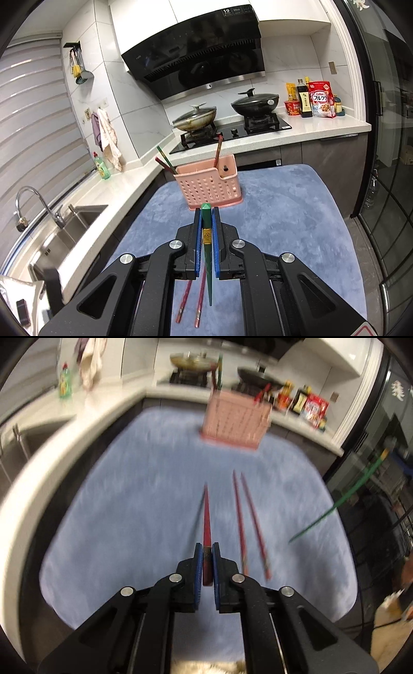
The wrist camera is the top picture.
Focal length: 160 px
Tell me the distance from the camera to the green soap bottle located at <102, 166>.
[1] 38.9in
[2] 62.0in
1
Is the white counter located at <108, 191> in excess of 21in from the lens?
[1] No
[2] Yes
2
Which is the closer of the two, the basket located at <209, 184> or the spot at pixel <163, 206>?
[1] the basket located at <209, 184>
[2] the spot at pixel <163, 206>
1
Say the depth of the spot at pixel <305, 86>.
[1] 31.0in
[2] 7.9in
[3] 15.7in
1
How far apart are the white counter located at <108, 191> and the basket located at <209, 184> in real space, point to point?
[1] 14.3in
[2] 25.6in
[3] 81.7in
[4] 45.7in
2
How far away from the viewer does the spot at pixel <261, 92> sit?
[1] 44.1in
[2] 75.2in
1
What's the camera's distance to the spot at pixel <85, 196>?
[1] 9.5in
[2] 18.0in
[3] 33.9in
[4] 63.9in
3
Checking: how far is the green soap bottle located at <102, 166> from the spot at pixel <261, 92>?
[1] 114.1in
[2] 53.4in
2
